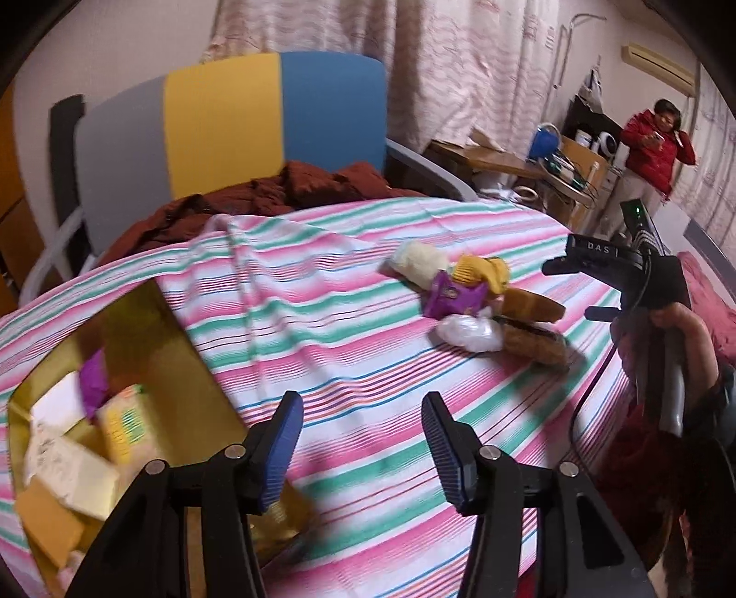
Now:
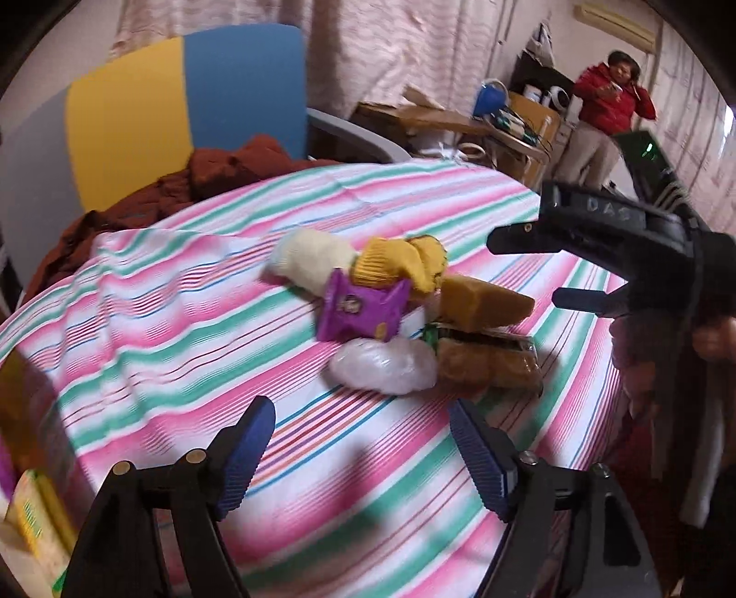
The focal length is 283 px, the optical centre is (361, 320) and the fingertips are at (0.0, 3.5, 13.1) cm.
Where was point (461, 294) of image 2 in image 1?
[518, 300]
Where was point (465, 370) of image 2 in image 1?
[519, 346]
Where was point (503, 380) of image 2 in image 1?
[543, 357]
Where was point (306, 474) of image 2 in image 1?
[419, 393]
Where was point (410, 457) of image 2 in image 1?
[485, 393]
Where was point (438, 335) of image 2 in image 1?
[503, 322]
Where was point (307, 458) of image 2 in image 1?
[419, 384]
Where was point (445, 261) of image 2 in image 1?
[510, 276]
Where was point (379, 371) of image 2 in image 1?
[471, 333]
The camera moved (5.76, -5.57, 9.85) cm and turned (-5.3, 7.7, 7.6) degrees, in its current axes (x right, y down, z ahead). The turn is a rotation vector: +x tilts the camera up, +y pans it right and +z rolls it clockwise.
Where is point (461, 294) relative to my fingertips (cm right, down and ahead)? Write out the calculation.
In image 1: (518, 300)
Lens distortion: too large to triangulate
Depth by eye: about 20.6 cm
Right of the camera: about 7.6 cm
Down from the camera: about -2.0 cm
From the fingertips = (right, down, depth) - fingertips = (7.6, -2.0, 20.6) - (0.0, 3.5, 13.1) = (7.6, -5.5, 7.5) cm
Is that point where the fingertips would close? no
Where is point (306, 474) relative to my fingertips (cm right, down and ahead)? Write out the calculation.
In image 1: (419, 393)
Lens distortion: too large to triangulate
Depth by eye: about 15.1 cm
Right of the camera: about -3.4 cm
Down from the camera: about 9.3 cm
From the fingertips = (right, down, depth) - fingertips = (-3.4, 9.3, 15.1) - (0.0, 3.5, 13.1) = (-3.4, 5.8, 2.0) cm
Is that point where the fingertips would close? no
